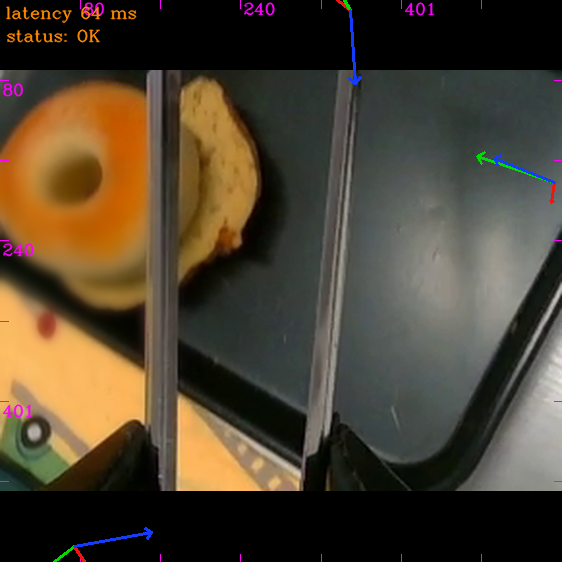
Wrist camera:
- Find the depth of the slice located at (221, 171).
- I'd estimate 327 millimeters.
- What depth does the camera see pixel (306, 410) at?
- Approximately 318 millimeters.
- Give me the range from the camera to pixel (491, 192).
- Close to 302 millimeters.
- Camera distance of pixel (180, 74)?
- 361 millimeters.
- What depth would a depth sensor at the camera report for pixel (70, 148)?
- Pixel (70, 148) sits about 319 millimeters away.
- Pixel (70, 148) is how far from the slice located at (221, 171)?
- It comes to 63 millimeters.
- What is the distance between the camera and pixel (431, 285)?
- Estimated at 306 millimeters.
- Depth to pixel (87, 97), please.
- It's roughly 321 millimeters from the lens.
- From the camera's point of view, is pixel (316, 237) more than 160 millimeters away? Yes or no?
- yes
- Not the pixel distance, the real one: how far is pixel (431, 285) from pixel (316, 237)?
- roughly 56 millimeters
